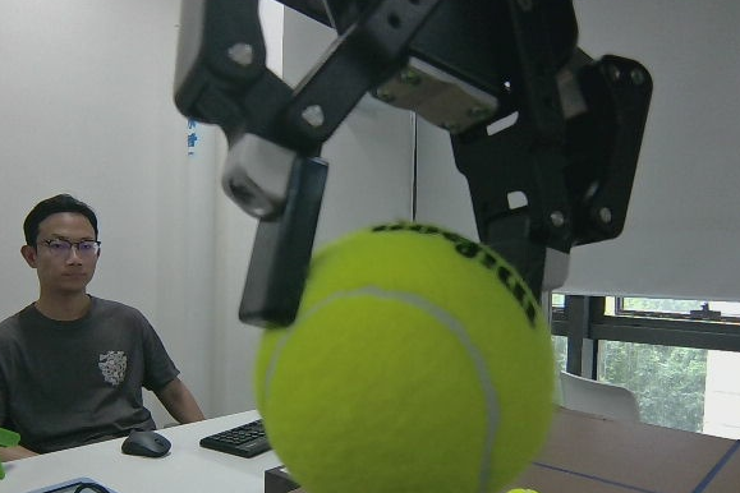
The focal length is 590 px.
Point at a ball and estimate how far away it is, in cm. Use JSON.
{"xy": [405, 385], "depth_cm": 11.4}
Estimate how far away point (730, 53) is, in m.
2.191
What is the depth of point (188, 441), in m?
1.329
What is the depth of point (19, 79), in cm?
213.0
